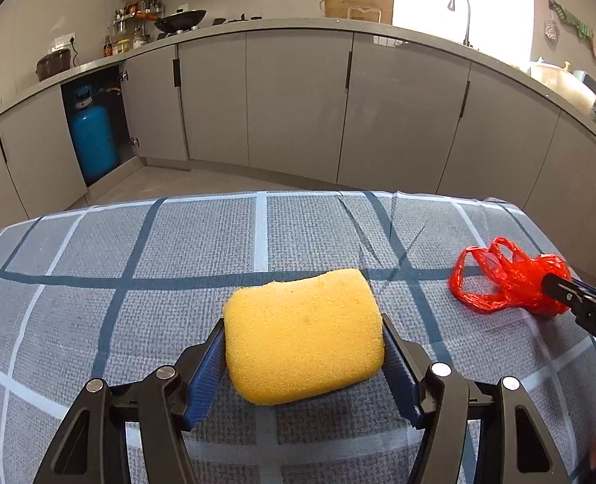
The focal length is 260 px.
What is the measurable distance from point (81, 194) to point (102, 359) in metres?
1.459

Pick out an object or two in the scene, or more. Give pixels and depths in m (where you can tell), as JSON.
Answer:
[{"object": "table", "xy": [92, 273], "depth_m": 0.163}, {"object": "wok", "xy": [181, 20]}, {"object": "yellow sponge", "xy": [303, 334], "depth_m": 0.100}]

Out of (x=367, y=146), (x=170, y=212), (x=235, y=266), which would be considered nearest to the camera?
(x=235, y=266)

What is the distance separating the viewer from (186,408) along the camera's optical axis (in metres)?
0.059

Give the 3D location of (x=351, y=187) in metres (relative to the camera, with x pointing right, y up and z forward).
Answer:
(0.230, 0.239, 1.102)

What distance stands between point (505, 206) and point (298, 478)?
38.7 cm

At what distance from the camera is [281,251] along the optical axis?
0.608 ft

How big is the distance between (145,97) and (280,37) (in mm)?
844

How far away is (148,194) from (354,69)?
45.55 inches

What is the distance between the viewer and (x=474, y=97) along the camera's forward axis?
66.3 centimetres

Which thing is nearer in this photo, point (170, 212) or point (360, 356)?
point (360, 356)

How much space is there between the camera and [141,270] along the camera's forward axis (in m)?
0.170

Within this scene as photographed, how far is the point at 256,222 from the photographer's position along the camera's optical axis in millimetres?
210

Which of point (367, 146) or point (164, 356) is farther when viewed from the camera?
point (367, 146)

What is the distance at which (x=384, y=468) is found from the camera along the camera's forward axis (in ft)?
0.271

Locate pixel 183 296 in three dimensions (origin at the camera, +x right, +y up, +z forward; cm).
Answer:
(-7.4, -3.5, 15.5)

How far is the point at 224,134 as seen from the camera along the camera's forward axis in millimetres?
1135

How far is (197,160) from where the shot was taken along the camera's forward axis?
128.4 centimetres
